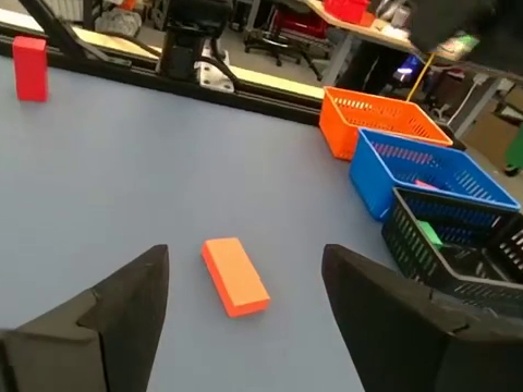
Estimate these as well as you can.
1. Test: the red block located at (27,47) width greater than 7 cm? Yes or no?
no
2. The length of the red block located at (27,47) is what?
about 6.5 cm
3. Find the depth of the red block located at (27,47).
about 35.9 cm
